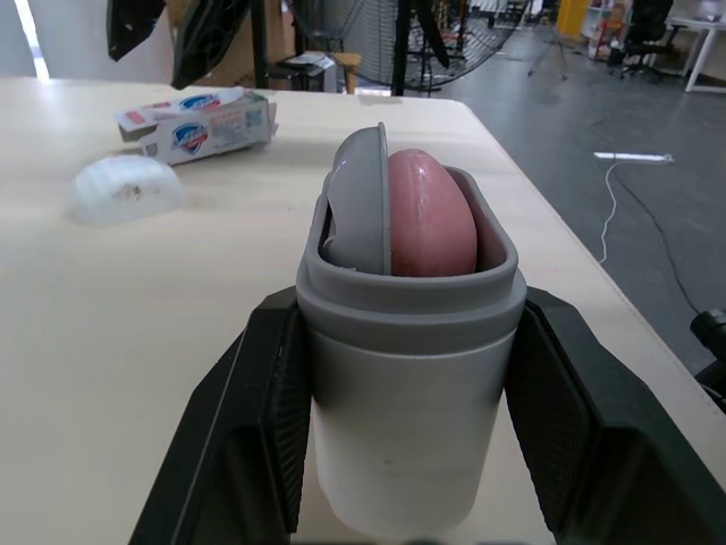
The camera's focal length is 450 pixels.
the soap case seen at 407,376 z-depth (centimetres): 7.4
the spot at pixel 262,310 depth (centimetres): 7.9
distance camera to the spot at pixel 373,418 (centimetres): 8.1
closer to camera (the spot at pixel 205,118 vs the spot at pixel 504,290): spot at pixel 504,290
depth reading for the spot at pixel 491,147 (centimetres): 48.8
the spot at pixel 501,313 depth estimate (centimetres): 7.1
